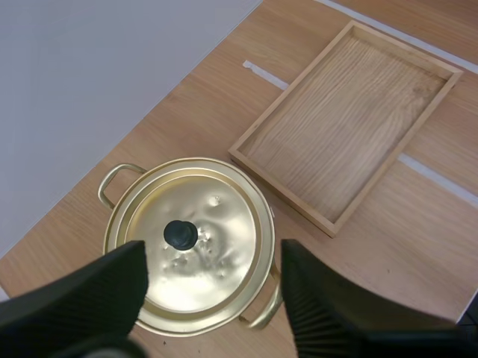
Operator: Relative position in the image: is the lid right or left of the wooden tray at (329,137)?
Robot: Left.
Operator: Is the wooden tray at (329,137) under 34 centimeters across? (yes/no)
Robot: Yes.
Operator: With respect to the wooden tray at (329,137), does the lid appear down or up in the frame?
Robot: Down.
